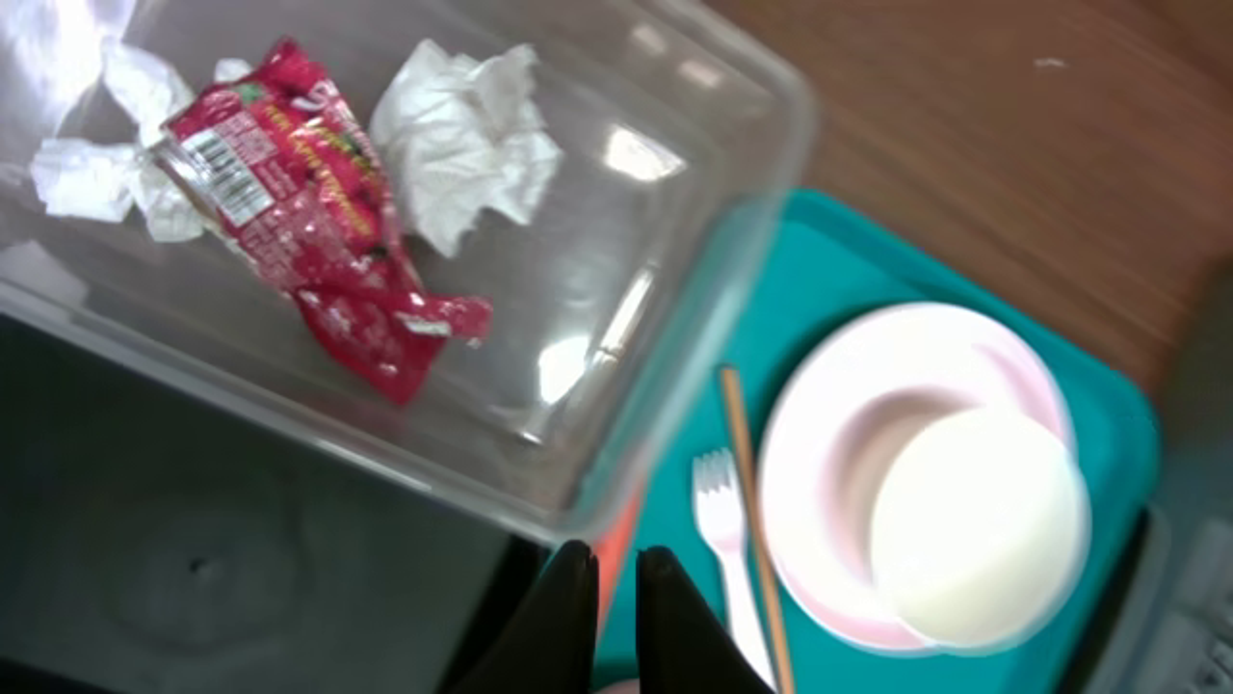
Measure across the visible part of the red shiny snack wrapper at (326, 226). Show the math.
True size: about 6.2 cm
Opposite edges: (264, 280), (384, 178)
Size in pixels = sqrt((384 - 264)^2 + (280 - 178)^2) = 157 px
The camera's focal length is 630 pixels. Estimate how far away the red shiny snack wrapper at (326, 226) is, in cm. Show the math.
Depth = focal length * true size / size in pixels = 630 * 6.2 / 157 = 24.9 cm
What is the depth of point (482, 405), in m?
0.300
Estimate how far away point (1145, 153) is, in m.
0.370
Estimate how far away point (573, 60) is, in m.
0.293
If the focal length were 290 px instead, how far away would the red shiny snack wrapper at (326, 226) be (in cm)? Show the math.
Depth = focal length * true size / size in pixels = 290 * 6.2 / 157 = 11.5 cm
